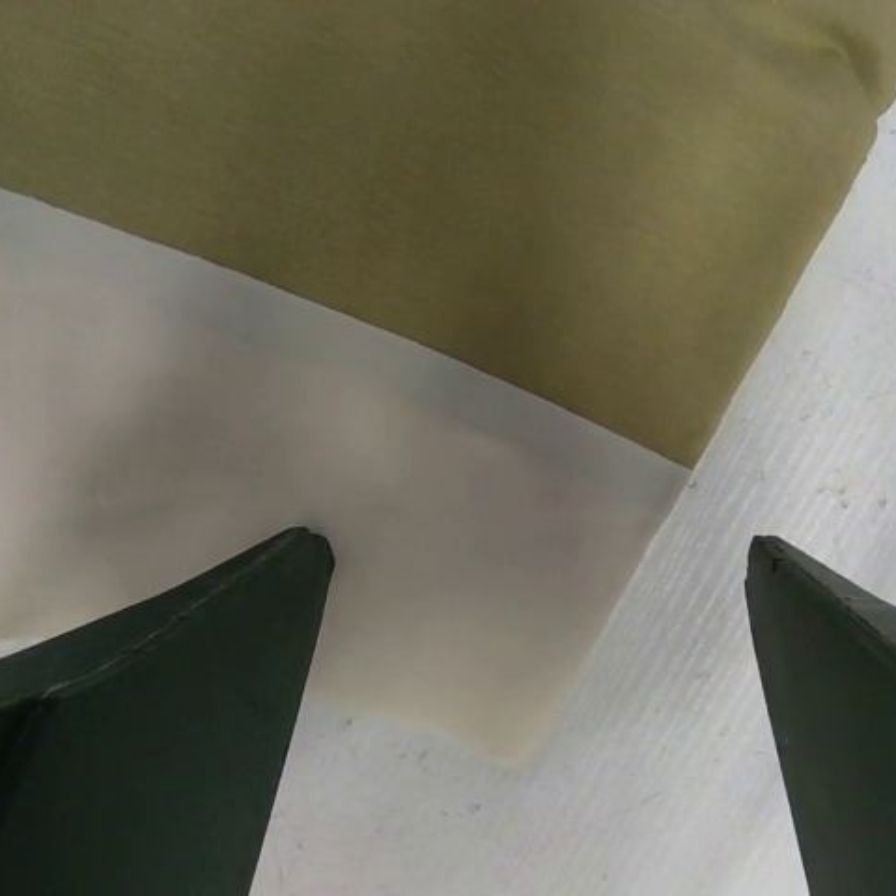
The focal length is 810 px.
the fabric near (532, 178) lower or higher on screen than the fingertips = higher
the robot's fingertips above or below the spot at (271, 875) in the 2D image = above
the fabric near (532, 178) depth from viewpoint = 14 cm
